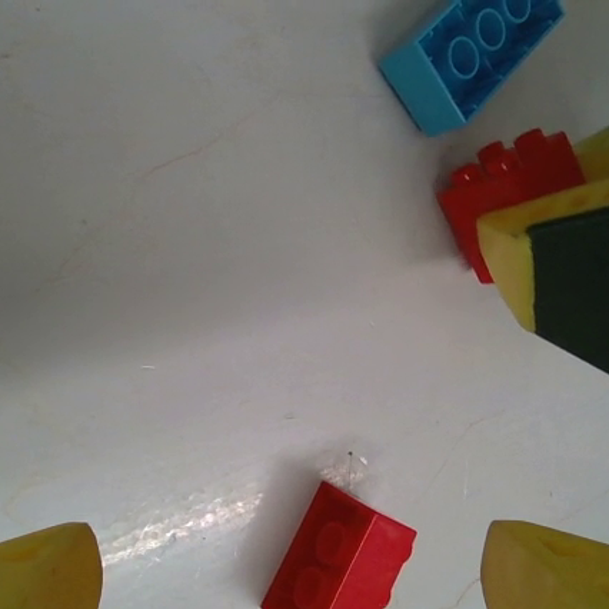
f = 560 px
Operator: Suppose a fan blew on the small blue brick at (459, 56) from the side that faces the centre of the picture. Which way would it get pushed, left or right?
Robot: right
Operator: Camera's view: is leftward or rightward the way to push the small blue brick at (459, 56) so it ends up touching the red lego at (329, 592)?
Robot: leftward
